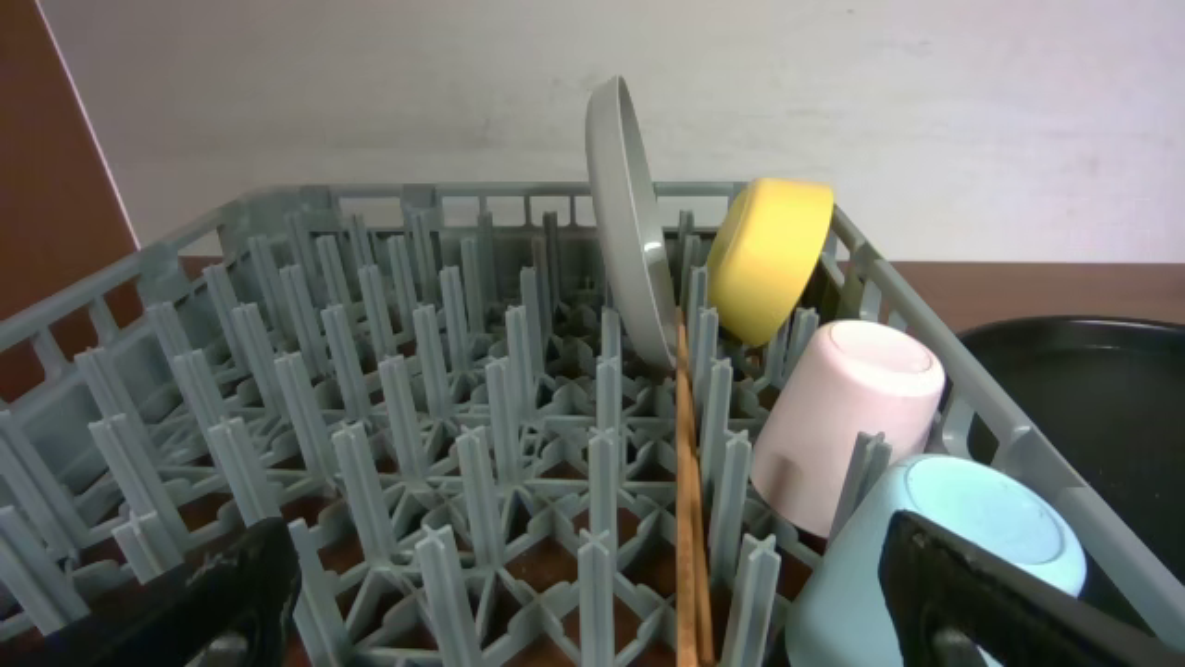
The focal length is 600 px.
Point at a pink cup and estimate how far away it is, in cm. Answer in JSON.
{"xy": [865, 382], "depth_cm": 24.9}
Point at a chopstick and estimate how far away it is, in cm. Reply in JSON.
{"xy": [693, 603], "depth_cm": 24.0}
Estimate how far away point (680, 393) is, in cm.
34.1
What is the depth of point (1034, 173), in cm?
55.8
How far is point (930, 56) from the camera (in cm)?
51.7
